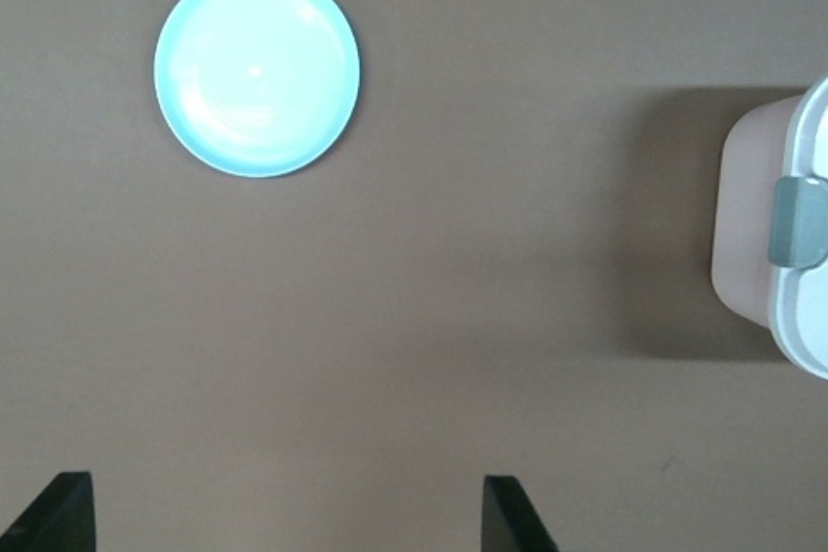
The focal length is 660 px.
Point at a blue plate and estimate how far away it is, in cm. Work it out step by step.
Location: (258, 72)
Endpoints: (155, 71), (358, 71)
Apparent size = 358 - 155 = 203 px
Actual size ≈ 18.4 cm
Distance = focal length × actual size / apparent size = 660 × 18.4 / 203 = 59.8 cm
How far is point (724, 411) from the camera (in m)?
0.644
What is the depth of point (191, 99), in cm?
60.7
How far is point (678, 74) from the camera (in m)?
0.600
